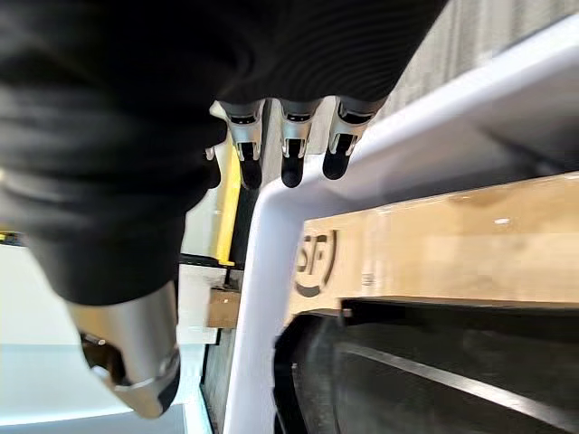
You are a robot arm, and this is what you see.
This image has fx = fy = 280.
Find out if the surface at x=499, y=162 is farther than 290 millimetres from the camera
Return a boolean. false
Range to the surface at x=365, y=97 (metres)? 0.08 metres
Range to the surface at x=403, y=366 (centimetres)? 16 centimetres
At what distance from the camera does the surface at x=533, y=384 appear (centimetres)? 11 centimetres
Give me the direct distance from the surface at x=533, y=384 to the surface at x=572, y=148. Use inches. 4 inches
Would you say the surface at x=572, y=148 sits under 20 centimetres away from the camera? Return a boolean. true
